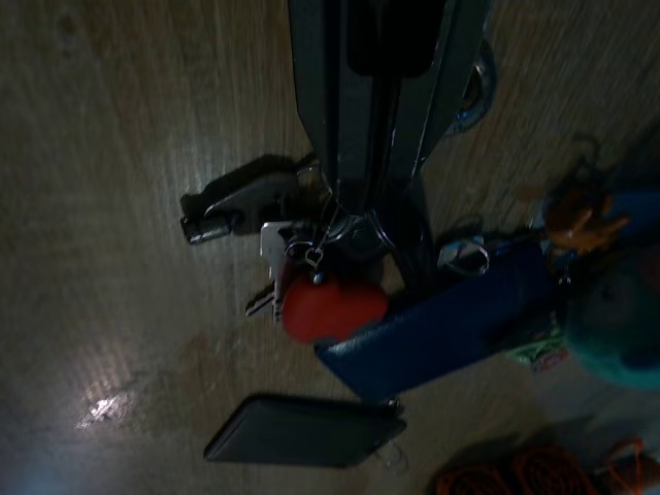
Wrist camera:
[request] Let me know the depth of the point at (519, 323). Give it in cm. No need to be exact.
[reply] The range from the camera to the point at (519, 323) is 19cm.
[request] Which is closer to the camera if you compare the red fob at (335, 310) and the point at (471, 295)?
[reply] Between the red fob at (335, 310) and the point at (471, 295), the lens is nearest to the red fob at (335, 310).
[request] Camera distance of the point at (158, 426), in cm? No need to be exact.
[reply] The camera is separated from the point at (158, 426) by 20cm.
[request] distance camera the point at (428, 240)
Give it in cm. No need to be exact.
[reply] From the lens, the point at (428, 240) is about 15cm away.
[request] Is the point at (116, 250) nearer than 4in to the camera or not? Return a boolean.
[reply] False
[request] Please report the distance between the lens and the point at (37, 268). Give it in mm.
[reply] The point at (37, 268) appears at a camera distance of 126mm.
